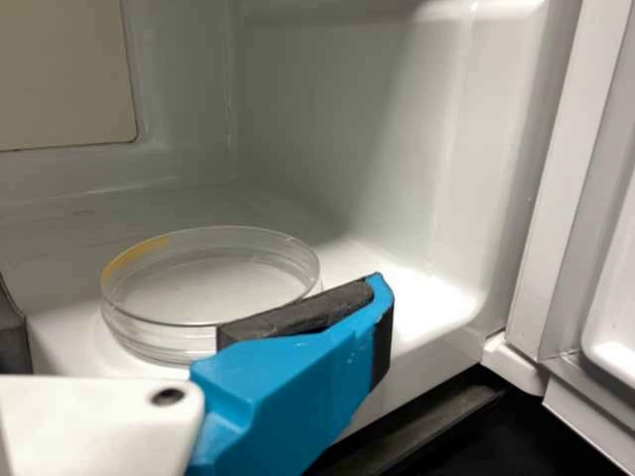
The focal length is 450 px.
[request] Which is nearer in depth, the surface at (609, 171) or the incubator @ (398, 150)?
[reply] The surface at (609, 171).
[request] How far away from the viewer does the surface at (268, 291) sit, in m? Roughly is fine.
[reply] 0.22 meters.
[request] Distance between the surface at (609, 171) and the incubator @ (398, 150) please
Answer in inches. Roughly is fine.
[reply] 4 inches.
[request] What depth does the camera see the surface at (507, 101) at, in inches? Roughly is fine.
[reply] 7 inches.
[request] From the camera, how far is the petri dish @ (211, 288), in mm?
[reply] 223 millimeters.
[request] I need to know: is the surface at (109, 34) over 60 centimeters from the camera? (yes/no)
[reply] No.
